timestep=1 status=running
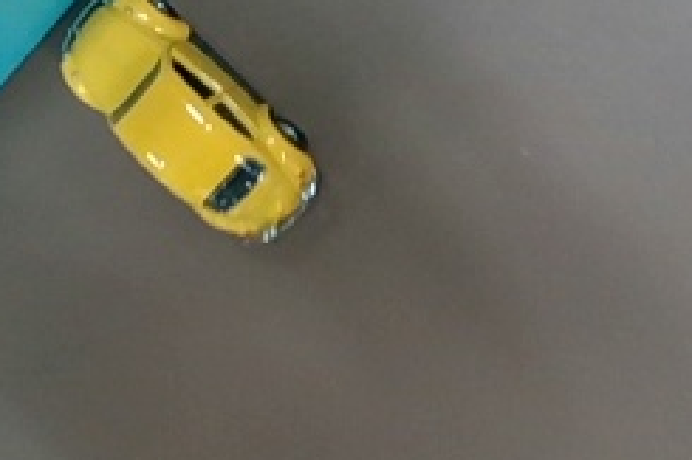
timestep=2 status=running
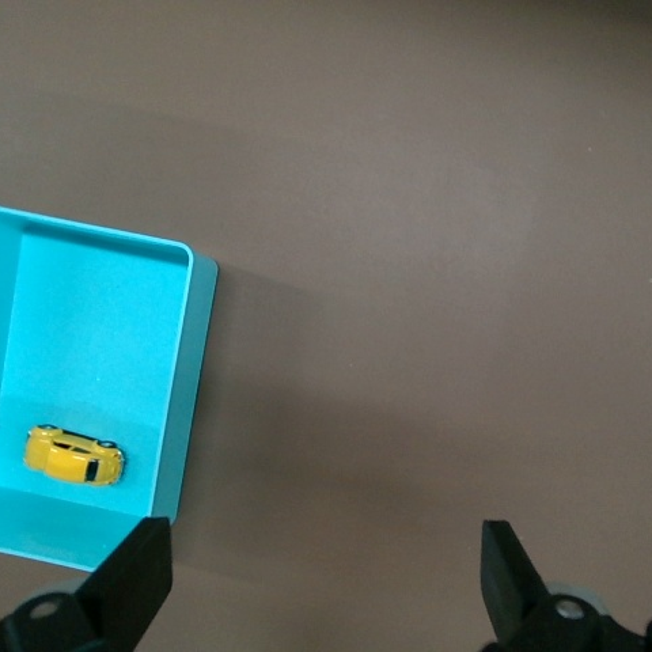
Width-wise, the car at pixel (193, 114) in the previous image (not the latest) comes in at 1.9 inches.
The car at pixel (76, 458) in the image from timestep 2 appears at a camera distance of 21.8 inches.
